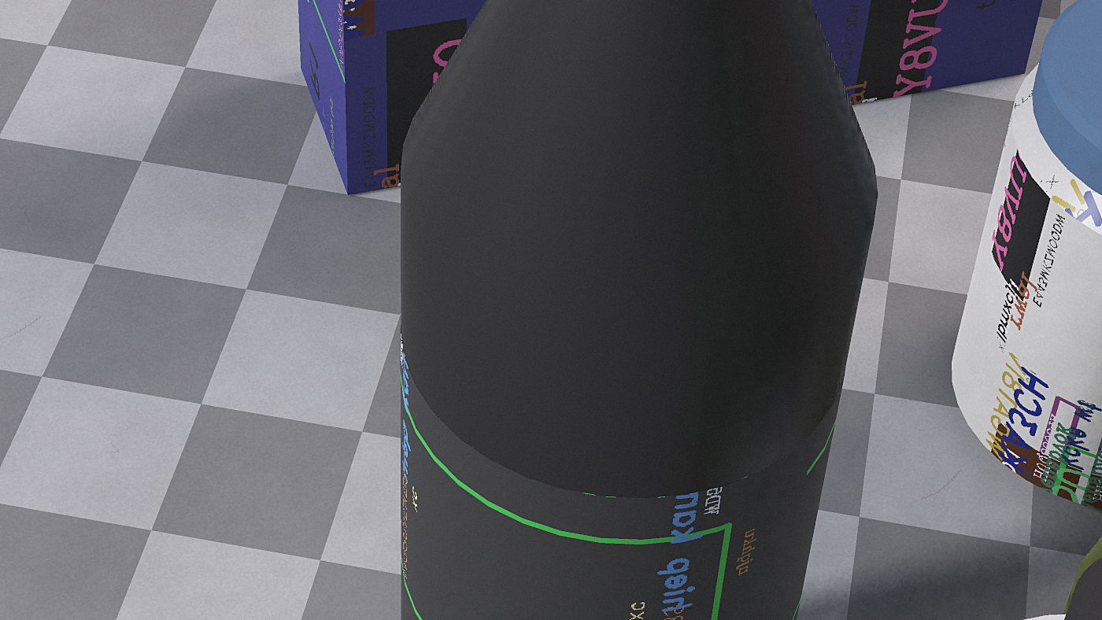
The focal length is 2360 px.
Is it more than 0.2 m from the camera to the spot at pixel (719,299)? Reply YES or NO. YES
does the spot at pixel (755,532) sit further than 0.82 m away from the lens
Reply YES or NO. NO
The spot at pixel (755,532) from the spot at pixel (454,505), distance, in metres? about 0.050 m
